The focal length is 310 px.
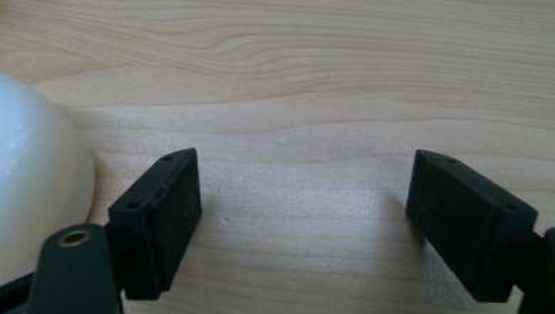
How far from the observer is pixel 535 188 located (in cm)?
10.8

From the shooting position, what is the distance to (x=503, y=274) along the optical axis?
0.064m

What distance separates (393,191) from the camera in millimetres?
108

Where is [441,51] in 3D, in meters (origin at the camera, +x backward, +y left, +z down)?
(-0.140, -0.075, -0.048)

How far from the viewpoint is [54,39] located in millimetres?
144

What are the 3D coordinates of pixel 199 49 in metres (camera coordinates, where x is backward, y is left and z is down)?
(-0.141, 0.035, -0.049)

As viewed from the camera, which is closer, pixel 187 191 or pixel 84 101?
pixel 187 191

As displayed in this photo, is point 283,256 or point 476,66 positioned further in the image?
point 476,66

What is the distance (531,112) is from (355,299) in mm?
105

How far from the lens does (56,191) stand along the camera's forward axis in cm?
8.2

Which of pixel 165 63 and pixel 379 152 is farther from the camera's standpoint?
pixel 165 63

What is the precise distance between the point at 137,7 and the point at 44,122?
0.097 metres

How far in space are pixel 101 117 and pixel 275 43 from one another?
3.17 inches

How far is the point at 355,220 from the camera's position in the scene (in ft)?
0.338

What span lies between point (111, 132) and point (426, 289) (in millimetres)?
123

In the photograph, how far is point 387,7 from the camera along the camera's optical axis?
0.507ft

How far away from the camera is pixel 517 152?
115 mm
